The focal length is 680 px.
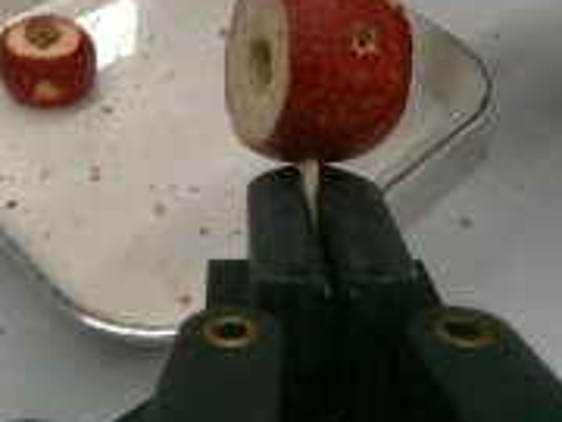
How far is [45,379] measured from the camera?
0.15 m

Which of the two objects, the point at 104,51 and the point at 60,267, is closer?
the point at 60,267

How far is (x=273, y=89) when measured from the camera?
0.280 ft

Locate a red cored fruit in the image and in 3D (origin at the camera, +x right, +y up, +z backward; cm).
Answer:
(320,51), at (0.4, 1.9, -7.9)

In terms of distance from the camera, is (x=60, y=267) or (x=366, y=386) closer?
(x=366, y=386)

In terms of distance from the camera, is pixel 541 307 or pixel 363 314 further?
pixel 541 307

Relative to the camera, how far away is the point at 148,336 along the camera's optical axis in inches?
5.50

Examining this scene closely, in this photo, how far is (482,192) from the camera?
204mm

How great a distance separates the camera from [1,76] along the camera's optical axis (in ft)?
0.63

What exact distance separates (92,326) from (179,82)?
0.10 metres

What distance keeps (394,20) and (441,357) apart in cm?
4.2

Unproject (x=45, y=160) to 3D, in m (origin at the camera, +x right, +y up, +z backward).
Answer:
(-0.066, 0.014, -0.185)

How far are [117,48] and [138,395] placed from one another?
4.76 inches

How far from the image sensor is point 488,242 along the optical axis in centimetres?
19.2

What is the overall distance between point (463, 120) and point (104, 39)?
0.12 m

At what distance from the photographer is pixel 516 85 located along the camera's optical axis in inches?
9.44

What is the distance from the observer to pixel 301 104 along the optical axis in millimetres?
82

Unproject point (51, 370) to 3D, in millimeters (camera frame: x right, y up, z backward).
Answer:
(-52, -36, -150)
